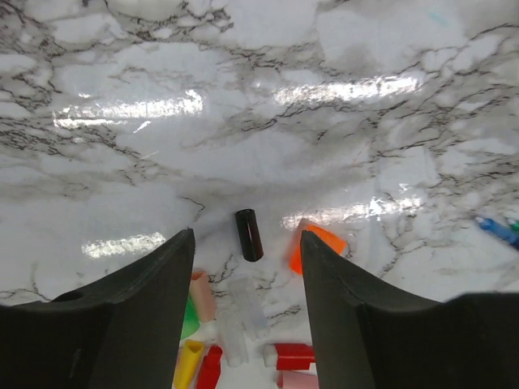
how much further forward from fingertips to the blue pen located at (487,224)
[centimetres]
Along where the gripper points, the separation between its tips and the blue pen located at (487,224) is 4.4 centimetres.
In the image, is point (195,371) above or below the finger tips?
In the image, point (195,371) is below the finger tips.
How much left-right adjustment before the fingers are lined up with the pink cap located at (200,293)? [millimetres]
Compared with the fingertips, the pink cap located at (200,293) sits off to the side by 31 millimetres left.
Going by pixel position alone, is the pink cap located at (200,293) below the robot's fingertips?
Yes.
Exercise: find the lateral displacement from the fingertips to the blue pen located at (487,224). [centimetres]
Laterally, the blue pen located at (487,224) lies away from the gripper tips by 16.3 centimetres right.
